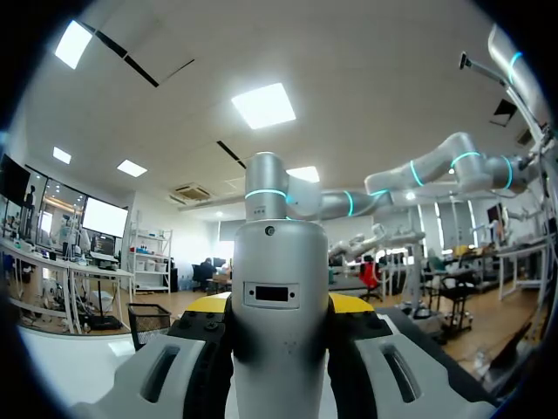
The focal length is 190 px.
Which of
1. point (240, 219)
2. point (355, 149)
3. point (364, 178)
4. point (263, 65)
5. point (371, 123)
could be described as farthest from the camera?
point (240, 219)

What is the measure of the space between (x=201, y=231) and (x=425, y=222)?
22.884 ft

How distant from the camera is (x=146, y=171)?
294.8 cm

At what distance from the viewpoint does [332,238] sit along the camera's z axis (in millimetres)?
4718

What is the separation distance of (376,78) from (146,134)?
3.071 m

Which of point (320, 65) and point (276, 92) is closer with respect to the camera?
point (320, 65)

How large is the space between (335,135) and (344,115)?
1.368 feet

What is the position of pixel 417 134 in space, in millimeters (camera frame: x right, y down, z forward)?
(2005, -1216, 2030)

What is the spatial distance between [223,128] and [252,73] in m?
0.947

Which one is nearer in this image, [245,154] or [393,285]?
[245,154]

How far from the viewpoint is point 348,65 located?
4.121ft

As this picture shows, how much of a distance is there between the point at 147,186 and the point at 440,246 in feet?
26.230

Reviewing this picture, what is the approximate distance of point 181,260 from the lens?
477.5 centimetres

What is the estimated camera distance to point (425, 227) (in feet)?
13.888

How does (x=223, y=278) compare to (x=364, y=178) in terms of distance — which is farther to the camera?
(x=364, y=178)

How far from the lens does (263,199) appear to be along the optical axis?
40.0 cm

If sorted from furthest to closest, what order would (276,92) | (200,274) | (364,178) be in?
1. (200,274)
2. (364,178)
3. (276,92)

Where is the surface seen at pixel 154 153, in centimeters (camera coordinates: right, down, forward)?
(-217.3, -106.3, 243.8)

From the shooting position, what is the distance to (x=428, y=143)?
2134 mm

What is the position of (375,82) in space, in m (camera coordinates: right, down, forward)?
(0.971, -1.410, 1.389)

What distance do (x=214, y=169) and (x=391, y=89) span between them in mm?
3096

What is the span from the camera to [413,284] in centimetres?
164.4

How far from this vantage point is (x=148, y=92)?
1310 millimetres
